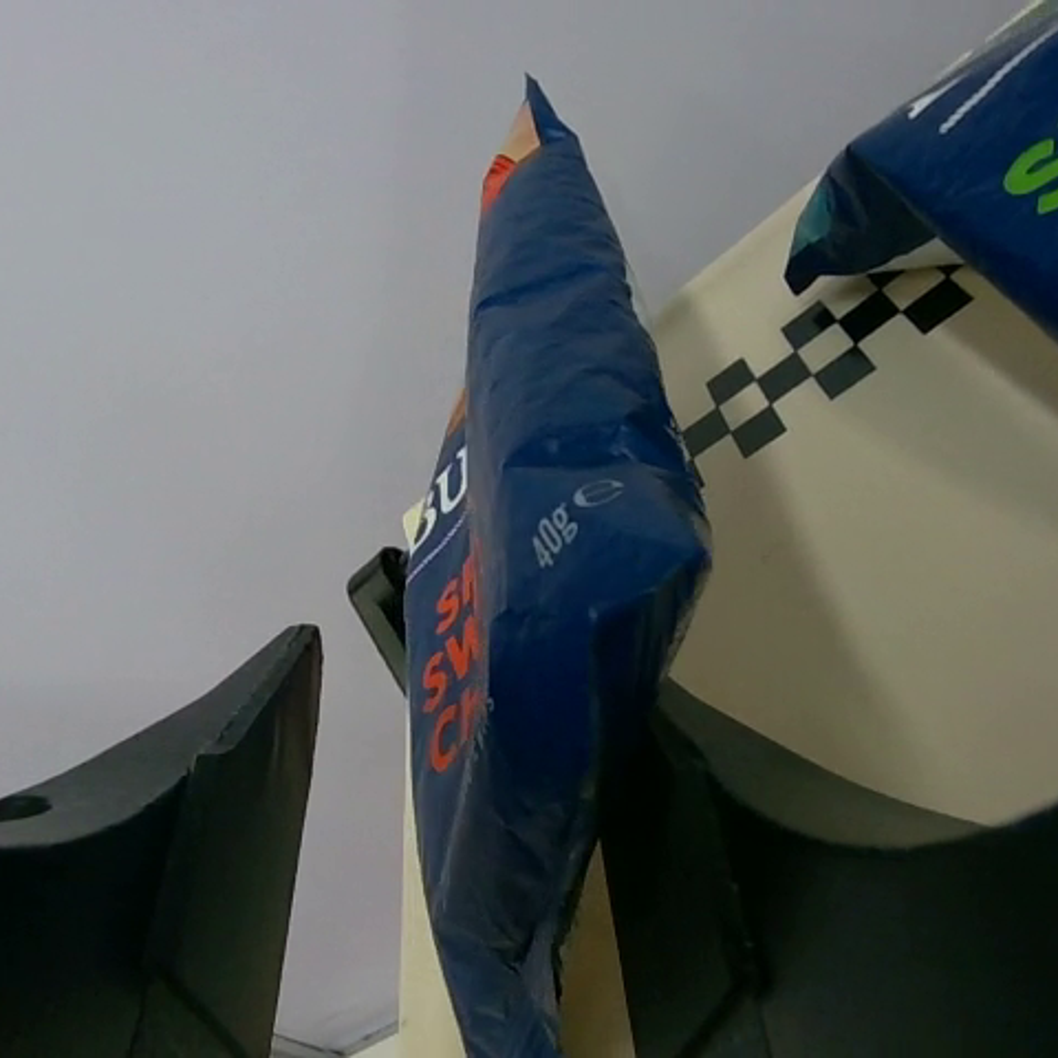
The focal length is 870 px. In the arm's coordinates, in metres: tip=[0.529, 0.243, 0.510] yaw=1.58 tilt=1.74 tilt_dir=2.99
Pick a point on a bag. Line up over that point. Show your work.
Bag: at (558, 560)
Spot straight below the gripper: (665, 807)
Gap right in the image ≈ 0.046 m (measured in the arm's xy plane; from this camera angle, the point appears left of the landing spot)
Gap up in the image ≈ -0.043 m (measured in the arm's xy plane; from this camera angle, the point appears above the landing spot)
Image right, in the arm's axes = (cos(yaw), sin(yaw)) = (cos(1.58), sin(1.58)) = (-0.009, 1.000)
Image up, in the arm's axes = (-sin(yaw), cos(yaw)) = (-1.000, -0.009)
Move = gap right * image right + gap up * image up = 0.046 * (-0.009, 1.000) + (-0.043) * (-1.000, -0.009) = (0.043, 0.046) m
Target = tip + move = (0.529, 0.243) + (0.043, 0.046) = (0.572, 0.289) m
Distance to move = sqrt(0.043^2 + 0.046^2) = 0.063 m
Lined up before the move (within 0.02 m)? 0.063 >= 0.02, so no
